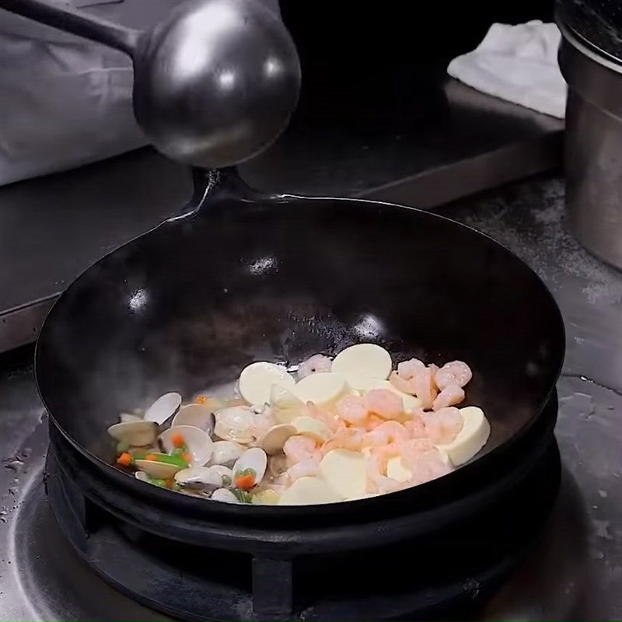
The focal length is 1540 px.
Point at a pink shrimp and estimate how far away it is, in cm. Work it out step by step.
Location: (423, 461)
Edge pixels: (401, 446), (445, 474)
Apparent size = √((445 − 401)² + (474 − 446)²) = 52 px
Physical size ≈ 3.3 cm
Distance = focal length × physical size ÷ apparent size = 1540 × 3.3 ÷ 52 = 97.7 cm
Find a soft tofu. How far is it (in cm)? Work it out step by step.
Location: (309, 493)
Edge pixels: (281, 495), (335, 491)
Apparent size = √((335 − 281)² + (495 − 491)²) = 54 px
Physical size ≈ 3.3 cm
Distance = focal length × physical size ÷ apparent size = 1540 × 3.3 ÷ 54 = 94.1 cm
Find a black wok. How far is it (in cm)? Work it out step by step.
Location: (296, 316)
Edge pixels: (43, 327), (557, 308)
Apparent size = √((557 − 43)² + (327 − 308)²) = 514 px
Physical size ≈ 35.6 cm
Distance = focal length × physical size ÷ apparent size = 1540 × 35.6 ÷ 514 = 106.7 cm
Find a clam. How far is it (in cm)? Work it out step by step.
Location: (190, 442)
Edge pixels: (162, 432), (211, 452)
Apparent size = √((211 − 162)² + (452 − 432)²) = 53 px
Physical size ≈ 3.4 cm
Distance = focal length × physical size ÷ apparent size = 1540 × 3.4 ÷ 53 = 98.8 cm
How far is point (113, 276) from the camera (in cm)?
103.8
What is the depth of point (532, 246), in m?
1.230
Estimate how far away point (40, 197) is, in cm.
121.8
